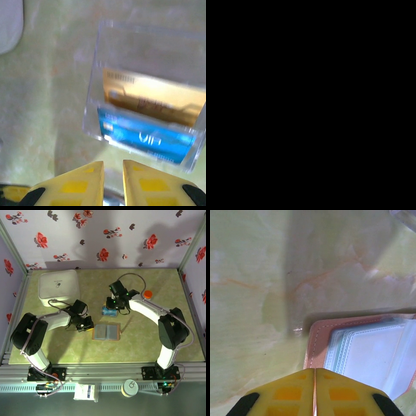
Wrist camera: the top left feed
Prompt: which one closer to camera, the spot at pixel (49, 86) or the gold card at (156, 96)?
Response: The gold card at (156, 96).

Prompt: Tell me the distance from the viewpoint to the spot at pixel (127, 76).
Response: 13.7 centimetres.

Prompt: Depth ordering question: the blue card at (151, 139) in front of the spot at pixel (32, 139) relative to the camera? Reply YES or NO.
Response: YES.

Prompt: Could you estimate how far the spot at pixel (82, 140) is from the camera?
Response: 21.7 centimetres.

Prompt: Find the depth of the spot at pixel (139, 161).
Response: 18.9 centimetres.

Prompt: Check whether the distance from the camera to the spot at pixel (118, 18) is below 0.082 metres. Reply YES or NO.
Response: NO.

